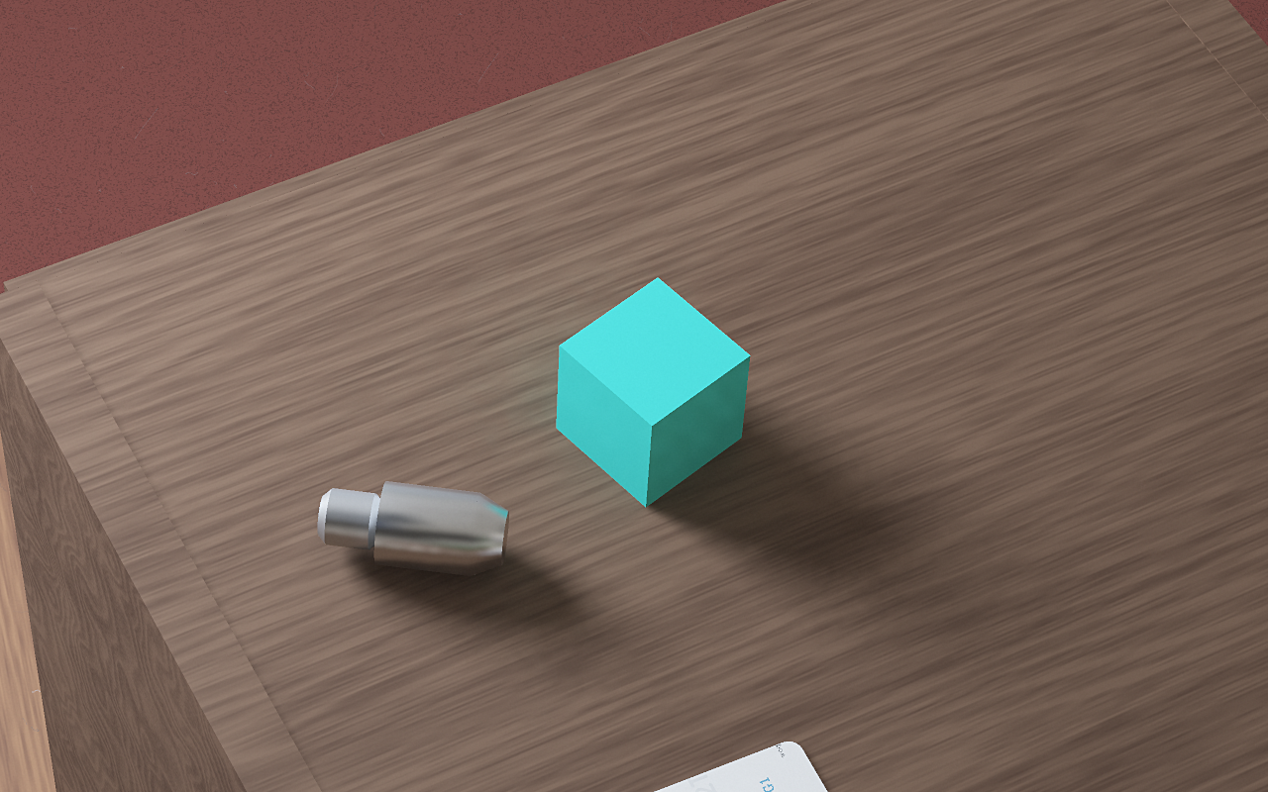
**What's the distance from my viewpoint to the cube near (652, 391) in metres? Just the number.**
0.842

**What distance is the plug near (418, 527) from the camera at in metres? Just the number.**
0.832

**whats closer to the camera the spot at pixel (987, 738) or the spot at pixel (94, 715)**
spot at pixel (987, 738)

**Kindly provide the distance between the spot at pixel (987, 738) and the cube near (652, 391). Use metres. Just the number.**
0.110

